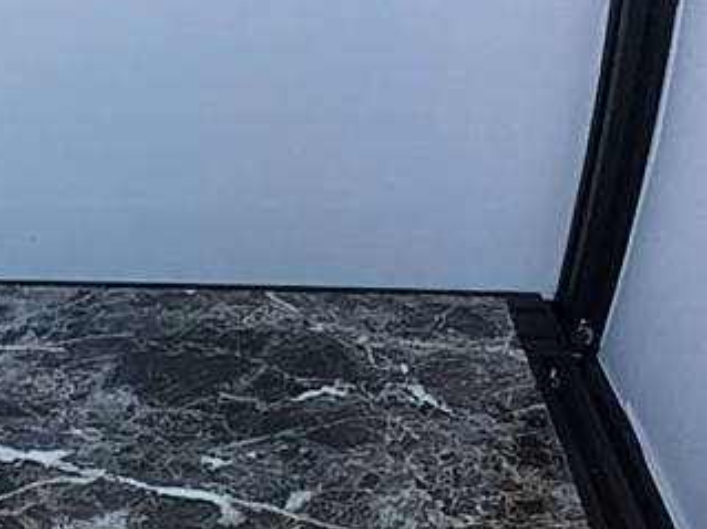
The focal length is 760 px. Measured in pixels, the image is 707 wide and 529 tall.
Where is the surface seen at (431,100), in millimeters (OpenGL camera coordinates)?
(46, 95, -436)

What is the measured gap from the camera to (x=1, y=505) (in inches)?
11.07

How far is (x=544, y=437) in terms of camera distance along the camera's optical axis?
0.351 meters

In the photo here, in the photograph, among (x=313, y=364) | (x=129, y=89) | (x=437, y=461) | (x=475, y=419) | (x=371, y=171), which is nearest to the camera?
(x=437, y=461)

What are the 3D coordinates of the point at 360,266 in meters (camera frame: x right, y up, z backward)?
(0.004, -0.001, -0.479)

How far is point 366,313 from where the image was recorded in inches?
17.03

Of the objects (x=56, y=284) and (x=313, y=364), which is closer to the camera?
(x=313, y=364)

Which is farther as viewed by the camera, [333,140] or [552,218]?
[552,218]

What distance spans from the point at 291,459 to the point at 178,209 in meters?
0.192

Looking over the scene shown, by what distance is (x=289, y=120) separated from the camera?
0.434m

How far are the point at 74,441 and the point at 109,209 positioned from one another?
0.175 meters

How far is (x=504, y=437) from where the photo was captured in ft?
1.147

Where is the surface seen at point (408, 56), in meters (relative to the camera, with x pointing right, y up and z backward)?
(0.033, 0.118, -0.422)

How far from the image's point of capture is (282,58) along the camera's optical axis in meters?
0.417

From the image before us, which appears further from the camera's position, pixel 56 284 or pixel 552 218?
pixel 552 218

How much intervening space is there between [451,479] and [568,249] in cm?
21.5

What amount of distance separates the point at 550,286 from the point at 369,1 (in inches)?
8.68

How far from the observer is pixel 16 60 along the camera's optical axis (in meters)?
0.401

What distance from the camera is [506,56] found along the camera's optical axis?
0.427 meters

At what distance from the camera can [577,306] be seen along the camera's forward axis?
47.5 cm

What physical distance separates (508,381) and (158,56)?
262 mm

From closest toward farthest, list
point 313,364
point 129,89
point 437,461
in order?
1. point 437,461
2. point 313,364
3. point 129,89
